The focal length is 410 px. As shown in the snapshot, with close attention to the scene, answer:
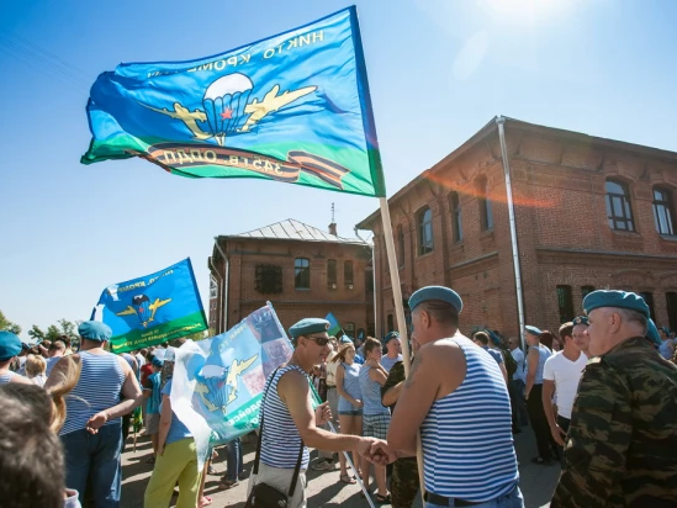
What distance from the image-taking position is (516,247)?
40.4 ft

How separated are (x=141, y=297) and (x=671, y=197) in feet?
62.0

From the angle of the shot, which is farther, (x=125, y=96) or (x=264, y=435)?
(x=125, y=96)

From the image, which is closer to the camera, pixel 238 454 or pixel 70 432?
pixel 70 432

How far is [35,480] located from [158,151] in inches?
113

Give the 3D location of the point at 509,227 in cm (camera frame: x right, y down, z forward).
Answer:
(535, -83, 1265)

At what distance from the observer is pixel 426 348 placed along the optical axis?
6.86 ft

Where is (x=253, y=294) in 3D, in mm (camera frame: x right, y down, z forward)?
(-5069, 2394, 24577)

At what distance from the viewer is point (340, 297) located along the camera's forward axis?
1050 inches

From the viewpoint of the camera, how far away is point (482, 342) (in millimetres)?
7212

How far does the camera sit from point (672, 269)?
48.1ft

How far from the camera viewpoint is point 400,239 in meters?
20.2

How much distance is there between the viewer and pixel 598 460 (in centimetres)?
185

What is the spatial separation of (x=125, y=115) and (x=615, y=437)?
3.90 m

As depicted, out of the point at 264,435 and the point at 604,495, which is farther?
the point at 264,435

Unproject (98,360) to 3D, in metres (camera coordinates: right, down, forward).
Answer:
(-2.21, 0.98, 3.82)

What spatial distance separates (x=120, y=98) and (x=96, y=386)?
8.33ft

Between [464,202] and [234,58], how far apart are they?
42.7 ft

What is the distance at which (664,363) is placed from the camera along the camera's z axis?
2035 mm

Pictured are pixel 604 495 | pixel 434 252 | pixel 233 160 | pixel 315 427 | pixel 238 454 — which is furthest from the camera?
pixel 434 252

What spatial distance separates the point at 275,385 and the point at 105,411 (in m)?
1.92

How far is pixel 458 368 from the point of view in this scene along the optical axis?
2.03 metres

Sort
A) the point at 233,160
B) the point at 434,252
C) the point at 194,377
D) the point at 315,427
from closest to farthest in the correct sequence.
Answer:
the point at 315,427
the point at 233,160
the point at 194,377
the point at 434,252
